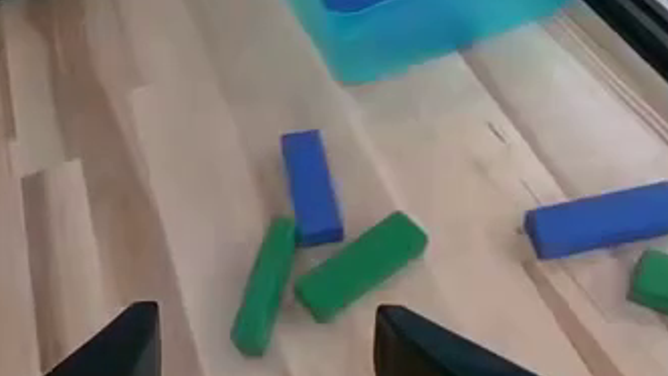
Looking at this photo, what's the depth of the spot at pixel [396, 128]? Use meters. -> Roughly 0.43 m.
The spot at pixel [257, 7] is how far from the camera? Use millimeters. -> Roughly 513 mm.
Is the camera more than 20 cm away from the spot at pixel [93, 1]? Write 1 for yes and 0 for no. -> 1
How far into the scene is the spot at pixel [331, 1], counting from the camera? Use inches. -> Roughly 19 in.
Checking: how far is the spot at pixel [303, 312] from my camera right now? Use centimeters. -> Roughly 35 cm.
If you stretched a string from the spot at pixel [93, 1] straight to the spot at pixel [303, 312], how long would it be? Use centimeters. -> Roughly 35 cm.
